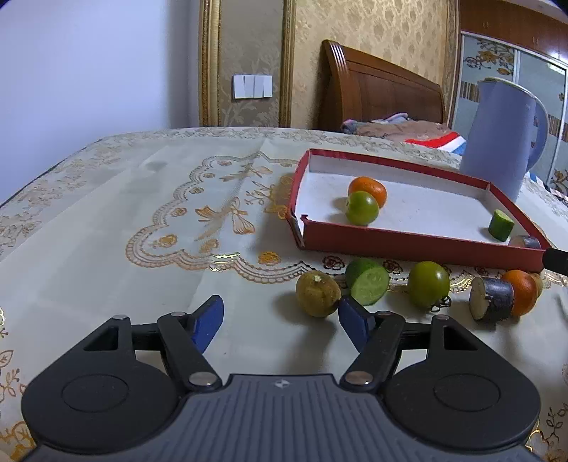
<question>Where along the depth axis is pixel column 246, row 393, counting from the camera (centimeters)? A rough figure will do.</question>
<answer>The depth is 5 centimeters.</answer>
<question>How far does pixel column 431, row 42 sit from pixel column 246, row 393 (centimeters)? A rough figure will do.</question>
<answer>Straight line: 281 centimeters.</answer>
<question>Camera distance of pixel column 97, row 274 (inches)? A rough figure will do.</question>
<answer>I'd estimate 7 inches.</answer>
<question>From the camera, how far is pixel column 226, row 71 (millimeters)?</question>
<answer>Roughly 786 millimeters from the viewpoint.</answer>
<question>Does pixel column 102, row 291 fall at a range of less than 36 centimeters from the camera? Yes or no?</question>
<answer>yes</answer>
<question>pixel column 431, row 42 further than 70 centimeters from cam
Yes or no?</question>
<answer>yes</answer>
